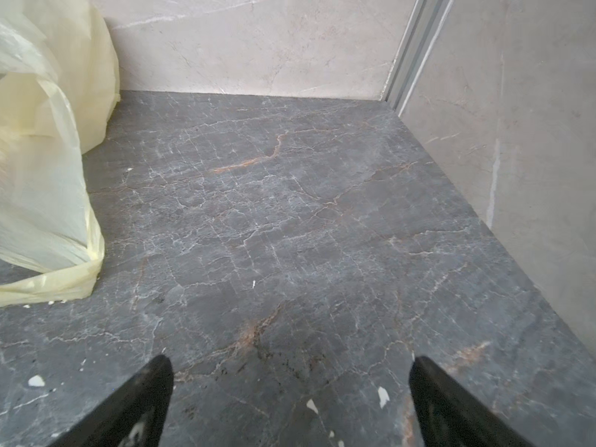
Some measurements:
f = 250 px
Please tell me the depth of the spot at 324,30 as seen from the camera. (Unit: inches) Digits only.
14.8

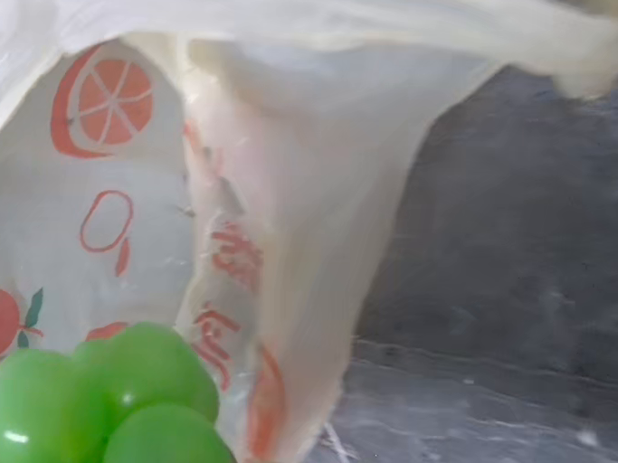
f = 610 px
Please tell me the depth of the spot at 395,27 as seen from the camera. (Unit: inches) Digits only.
7.2

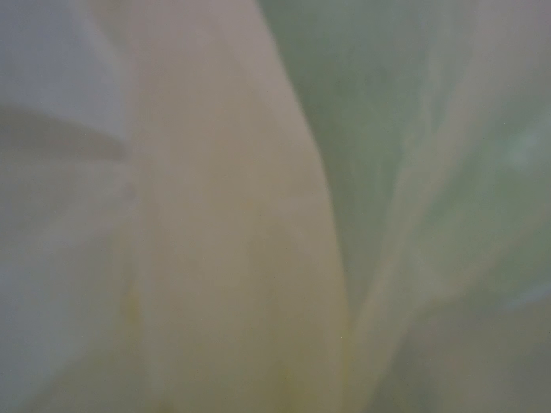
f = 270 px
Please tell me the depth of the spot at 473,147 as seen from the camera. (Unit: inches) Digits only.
5.0

